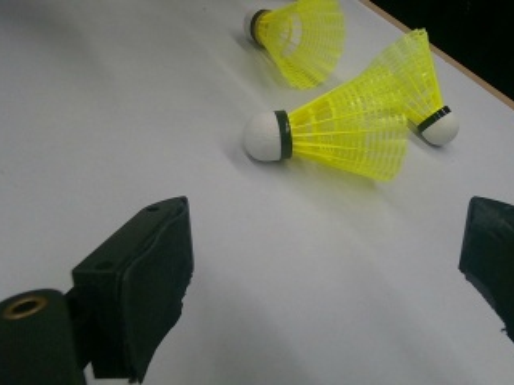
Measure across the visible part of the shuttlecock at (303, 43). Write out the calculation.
Actual size: about 5.8 cm
Edges: (269, 52), (344, 34)
Apparent size = sqrt((344 - 269)^2 + (52 - 34)^2) = 77 px
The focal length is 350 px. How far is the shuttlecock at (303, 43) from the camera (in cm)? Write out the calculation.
Depth = focal length * actual size / apparent size = 350 * 5.8 / 77 = 26.4 cm
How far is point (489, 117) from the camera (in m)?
0.345
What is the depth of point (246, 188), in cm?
18.0
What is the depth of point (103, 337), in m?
0.062
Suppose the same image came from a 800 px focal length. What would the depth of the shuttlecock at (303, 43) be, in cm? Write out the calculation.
Depth = focal length * actual size / apparent size = 800 * 5.8 / 77 = 60.3 cm
